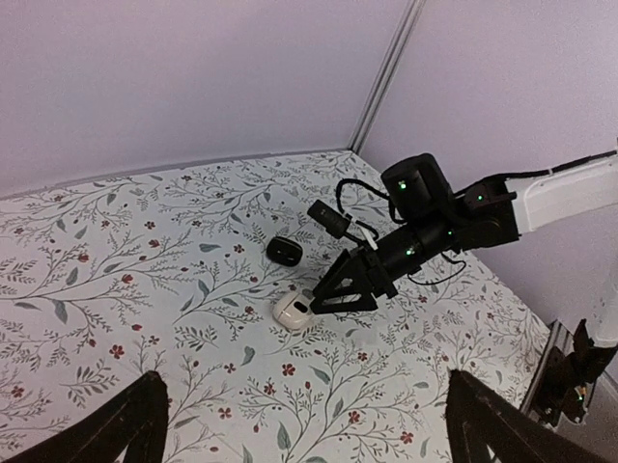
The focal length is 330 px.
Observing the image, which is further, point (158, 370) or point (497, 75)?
point (497, 75)

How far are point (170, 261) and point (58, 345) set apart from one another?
0.627 ft

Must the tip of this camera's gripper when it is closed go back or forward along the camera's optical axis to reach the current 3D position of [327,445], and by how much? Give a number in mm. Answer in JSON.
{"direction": "forward", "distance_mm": 207}

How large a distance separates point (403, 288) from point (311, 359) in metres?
0.23

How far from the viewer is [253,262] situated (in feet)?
1.56

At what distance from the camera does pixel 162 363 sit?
0.32 m

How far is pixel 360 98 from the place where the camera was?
0.84 meters

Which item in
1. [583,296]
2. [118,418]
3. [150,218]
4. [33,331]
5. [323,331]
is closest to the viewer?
[118,418]

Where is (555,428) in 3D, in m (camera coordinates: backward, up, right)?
(-0.370, -0.339, 0.419)

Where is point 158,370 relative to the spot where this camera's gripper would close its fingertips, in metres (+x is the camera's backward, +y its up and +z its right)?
(-0.214, -0.103, -0.158)

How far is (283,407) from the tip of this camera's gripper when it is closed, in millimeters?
272

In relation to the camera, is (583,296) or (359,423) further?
(583,296)

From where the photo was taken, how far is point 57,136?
1.372ft

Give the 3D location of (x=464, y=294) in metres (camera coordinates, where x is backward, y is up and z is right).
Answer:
(-0.571, -0.129, 0.303)

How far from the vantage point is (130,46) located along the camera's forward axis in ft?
1.35

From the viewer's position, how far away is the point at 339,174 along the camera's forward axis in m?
0.78

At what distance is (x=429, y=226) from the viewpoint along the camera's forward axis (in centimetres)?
37.8

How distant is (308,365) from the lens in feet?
1.23

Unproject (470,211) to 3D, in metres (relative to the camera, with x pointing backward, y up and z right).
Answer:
(-0.346, 0.018, 0.189)

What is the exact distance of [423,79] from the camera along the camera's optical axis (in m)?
0.76

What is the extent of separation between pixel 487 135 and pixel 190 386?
75.7 cm

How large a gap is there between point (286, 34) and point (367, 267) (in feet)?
1.60

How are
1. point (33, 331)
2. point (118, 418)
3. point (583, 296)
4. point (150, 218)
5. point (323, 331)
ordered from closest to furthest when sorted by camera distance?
point (118, 418)
point (33, 331)
point (323, 331)
point (150, 218)
point (583, 296)

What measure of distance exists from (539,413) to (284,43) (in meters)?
0.82

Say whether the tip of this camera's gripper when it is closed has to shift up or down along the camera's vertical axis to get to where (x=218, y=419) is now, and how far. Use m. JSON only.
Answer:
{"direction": "down", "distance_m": 0.144}

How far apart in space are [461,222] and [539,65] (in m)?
0.51
